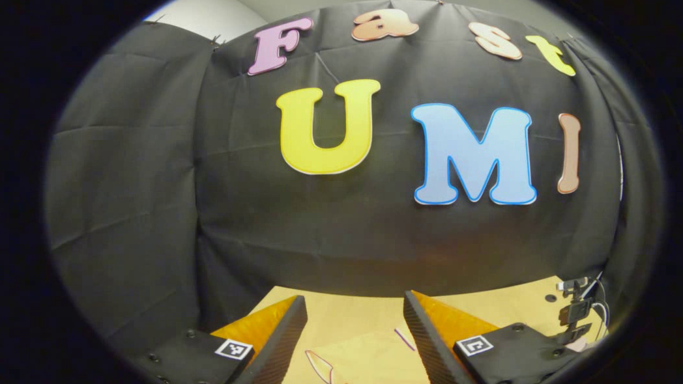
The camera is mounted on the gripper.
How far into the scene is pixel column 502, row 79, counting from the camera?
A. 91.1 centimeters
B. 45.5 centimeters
B
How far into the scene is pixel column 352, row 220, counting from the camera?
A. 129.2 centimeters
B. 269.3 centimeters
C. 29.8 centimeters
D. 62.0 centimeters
D
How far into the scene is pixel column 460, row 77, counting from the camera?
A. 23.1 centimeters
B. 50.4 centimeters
B
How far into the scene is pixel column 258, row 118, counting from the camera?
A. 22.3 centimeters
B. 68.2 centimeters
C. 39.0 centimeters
B
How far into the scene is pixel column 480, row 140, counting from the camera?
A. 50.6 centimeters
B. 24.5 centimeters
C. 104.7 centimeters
A
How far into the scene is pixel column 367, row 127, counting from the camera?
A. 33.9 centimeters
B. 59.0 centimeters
B
